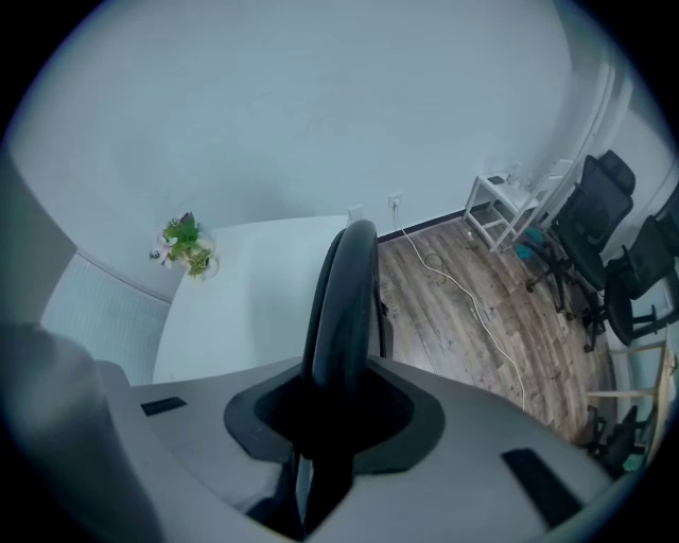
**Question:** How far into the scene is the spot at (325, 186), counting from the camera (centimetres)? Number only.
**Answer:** 72.8

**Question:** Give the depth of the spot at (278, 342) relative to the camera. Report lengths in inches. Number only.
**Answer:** 11.1

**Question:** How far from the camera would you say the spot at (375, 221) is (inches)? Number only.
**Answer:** 40.4

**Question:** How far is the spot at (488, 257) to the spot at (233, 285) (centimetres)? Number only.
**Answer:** 159.2

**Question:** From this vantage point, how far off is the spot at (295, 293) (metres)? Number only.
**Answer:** 0.322

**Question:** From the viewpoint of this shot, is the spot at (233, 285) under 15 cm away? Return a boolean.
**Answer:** False

